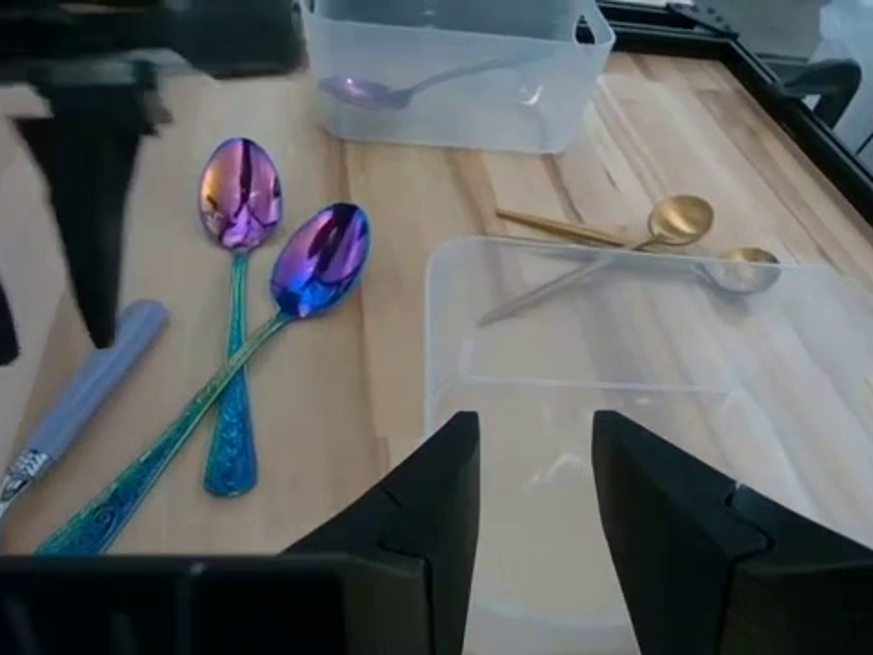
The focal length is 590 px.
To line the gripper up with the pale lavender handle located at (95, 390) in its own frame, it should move 17.1 cm left and 5.1 cm down.
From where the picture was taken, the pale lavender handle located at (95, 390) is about 23.9 cm away.
